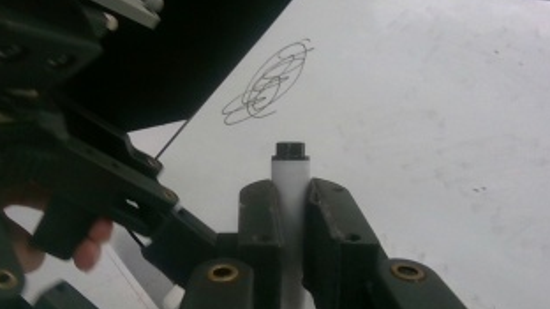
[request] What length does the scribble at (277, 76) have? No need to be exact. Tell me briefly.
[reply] Maybe 9 cm.
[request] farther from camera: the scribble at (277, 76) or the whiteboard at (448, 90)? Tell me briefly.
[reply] The scribble, I'd say.
